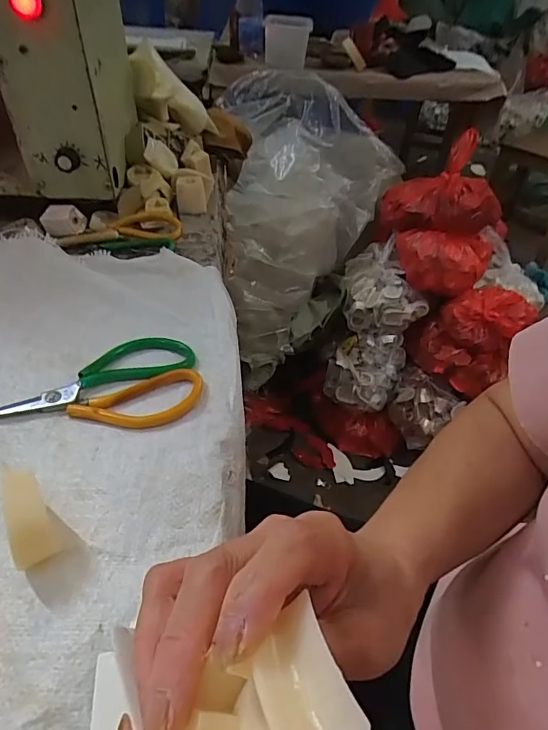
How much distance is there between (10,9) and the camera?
46.1 cm

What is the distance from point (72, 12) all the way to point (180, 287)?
283mm

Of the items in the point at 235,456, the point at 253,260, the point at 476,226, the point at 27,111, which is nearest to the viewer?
the point at 235,456

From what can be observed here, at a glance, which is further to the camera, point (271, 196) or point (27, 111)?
point (271, 196)

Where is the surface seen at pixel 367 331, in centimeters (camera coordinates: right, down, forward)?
(23.5, -8.4, 120.0)

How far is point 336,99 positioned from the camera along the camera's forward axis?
1.171 metres

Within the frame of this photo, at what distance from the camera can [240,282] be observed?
1053mm

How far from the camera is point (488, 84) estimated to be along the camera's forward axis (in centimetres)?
153.3

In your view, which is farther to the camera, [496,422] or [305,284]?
[305,284]

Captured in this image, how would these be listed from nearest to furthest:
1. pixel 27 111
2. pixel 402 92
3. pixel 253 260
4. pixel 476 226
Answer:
1. pixel 27 111
2. pixel 253 260
3. pixel 476 226
4. pixel 402 92

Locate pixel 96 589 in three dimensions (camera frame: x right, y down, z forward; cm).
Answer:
(-10.9, 13.7, 29.1)

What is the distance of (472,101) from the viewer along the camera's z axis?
5.089 feet

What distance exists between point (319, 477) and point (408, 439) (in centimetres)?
24.4

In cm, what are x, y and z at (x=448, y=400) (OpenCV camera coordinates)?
(42.0, 8.5, 114.8)

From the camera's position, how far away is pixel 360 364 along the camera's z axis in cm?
117.1

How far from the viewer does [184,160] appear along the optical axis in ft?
2.215

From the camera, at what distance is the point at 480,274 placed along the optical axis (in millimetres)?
1156

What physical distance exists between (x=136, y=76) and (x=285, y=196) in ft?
1.550

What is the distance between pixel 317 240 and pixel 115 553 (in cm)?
97.0

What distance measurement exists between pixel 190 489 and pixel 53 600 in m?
0.106

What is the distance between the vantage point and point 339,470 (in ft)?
3.985

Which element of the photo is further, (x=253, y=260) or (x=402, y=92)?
(x=402, y=92)

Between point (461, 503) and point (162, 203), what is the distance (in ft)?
1.712
